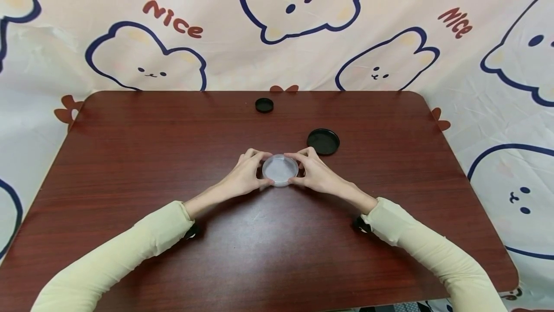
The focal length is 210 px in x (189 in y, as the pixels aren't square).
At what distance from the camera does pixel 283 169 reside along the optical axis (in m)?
0.51

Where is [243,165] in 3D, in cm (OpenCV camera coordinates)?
(-7.6, 2.0, 40.5)

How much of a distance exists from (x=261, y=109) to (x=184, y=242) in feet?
1.31

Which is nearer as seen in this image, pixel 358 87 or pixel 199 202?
pixel 199 202

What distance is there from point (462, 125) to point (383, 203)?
1.318 ft

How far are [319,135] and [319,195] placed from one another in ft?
0.58

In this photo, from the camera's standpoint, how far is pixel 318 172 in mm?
402

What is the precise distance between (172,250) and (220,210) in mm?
117

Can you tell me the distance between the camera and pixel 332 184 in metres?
0.38

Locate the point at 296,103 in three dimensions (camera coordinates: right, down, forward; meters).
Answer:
(0.042, -0.178, 0.622)

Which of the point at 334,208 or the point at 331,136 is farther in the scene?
the point at 331,136

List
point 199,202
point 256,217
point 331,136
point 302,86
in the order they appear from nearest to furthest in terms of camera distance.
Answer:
point 199,202, point 256,217, point 331,136, point 302,86

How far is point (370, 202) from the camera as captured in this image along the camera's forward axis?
36.7cm

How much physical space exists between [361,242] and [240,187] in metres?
0.28

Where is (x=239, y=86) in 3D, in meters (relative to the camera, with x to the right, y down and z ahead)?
(-0.126, -0.229, 0.612)

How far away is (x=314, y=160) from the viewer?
16.46 inches

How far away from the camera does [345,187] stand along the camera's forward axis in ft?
1.23

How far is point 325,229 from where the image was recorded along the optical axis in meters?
0.44

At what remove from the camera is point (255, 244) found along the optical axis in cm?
42.1

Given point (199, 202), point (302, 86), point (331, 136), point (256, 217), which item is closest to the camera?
point (199, 202)

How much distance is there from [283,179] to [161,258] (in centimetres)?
29.9

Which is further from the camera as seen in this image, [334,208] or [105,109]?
[105,109]

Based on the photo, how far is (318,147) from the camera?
0.54 meters
